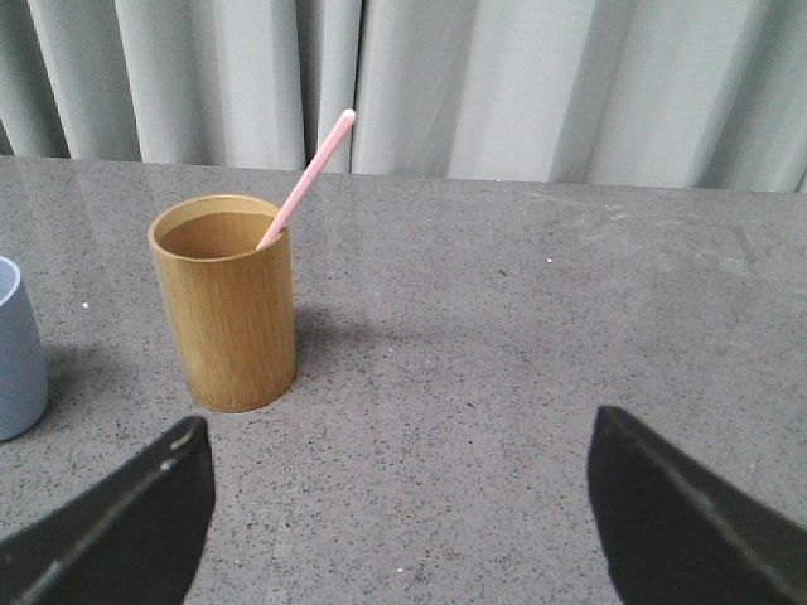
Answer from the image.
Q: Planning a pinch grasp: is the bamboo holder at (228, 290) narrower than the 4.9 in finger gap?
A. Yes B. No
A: A
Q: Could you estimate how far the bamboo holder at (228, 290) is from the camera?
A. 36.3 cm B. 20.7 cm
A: A
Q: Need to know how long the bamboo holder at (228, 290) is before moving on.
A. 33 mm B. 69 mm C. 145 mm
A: C
